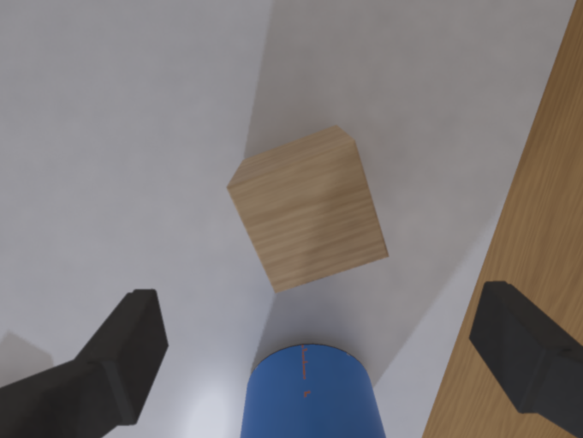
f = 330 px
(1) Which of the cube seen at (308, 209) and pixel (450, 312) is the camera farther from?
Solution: pixel (450, 312)
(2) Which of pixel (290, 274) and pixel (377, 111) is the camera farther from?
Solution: pixel (377, 111)
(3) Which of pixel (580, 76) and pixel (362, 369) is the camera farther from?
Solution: pixel (362, 369)
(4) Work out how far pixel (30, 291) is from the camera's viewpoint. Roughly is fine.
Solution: 7 inches
